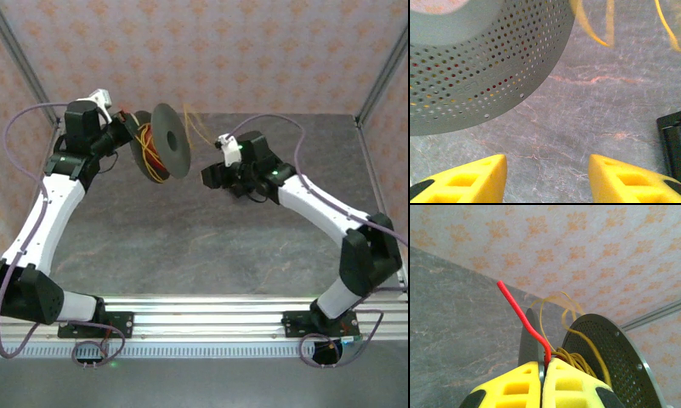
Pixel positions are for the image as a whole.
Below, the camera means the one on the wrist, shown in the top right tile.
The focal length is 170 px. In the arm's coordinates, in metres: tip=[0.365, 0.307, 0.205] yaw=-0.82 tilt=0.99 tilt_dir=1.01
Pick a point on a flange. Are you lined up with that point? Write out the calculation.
Flange: at (482, 63)
Going straight down, the gripper lands at: (594, 177)
Gap right in the image ≈ -0.027 m
Gap up in the image ≈ 0.052 m
Image right, in the arm's axes = (cos(yaw), sin(yaw)) = (cos(-0.82), sin(-0.82)) = (0.682, -0.731)
Image up, in the arm's axes = (-sin(yaw), cos(yaw)) = (0.731, 0.682)
Move = gap right × image right + gap up × image up = -0.027 × (0.682, -0.731) + 0.052 × (0.731, 0.682) = (0.020, 0.055) m
Goal = tip + move = (0.365, 0.307) + (0.020, 0.055) = (0.385, 0.362) m
Length of the move = √(0.020² + 0.055²) = 0.059 m
Lined up (within 0.02 m)? 0.059 ≥ 0.02, so no
